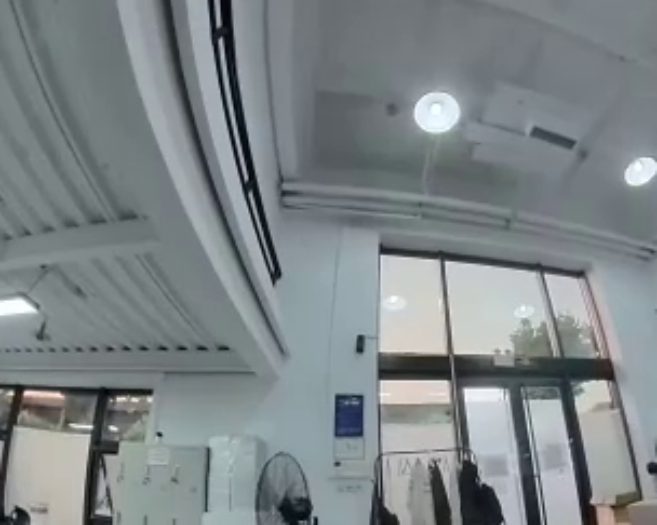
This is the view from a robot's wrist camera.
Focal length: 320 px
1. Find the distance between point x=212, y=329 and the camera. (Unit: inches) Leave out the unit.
125.2
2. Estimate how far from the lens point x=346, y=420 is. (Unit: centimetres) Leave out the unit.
309.6
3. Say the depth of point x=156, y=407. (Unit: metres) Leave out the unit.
3.368
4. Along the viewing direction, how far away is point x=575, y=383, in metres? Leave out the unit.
3.307
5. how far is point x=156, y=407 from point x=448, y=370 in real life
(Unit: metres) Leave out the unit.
3.316
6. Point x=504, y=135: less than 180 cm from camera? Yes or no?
no
